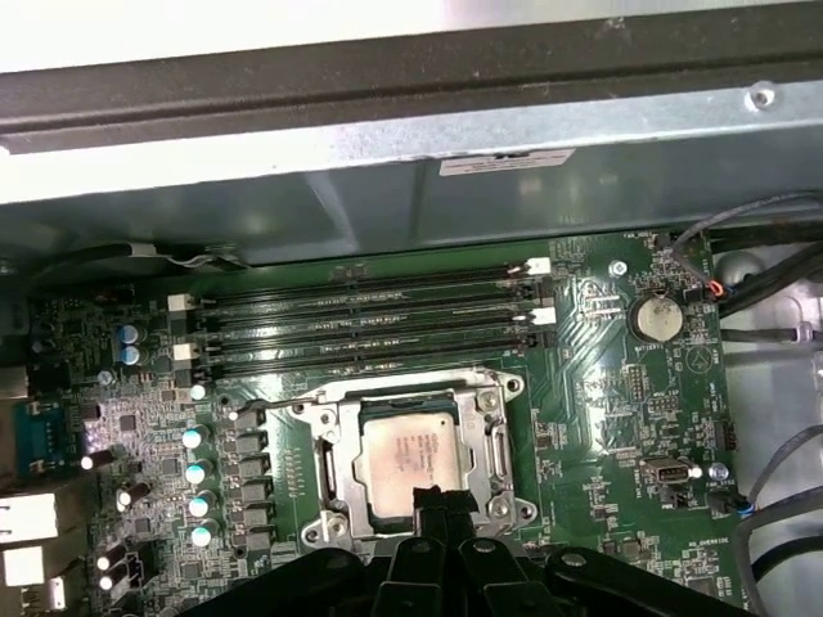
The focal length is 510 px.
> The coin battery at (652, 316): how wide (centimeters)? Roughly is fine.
2 cm
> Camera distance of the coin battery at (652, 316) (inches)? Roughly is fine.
9 in
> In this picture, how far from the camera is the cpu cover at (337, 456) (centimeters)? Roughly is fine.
21 cm
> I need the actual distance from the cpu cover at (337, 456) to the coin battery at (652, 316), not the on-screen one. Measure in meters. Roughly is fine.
0.15 m
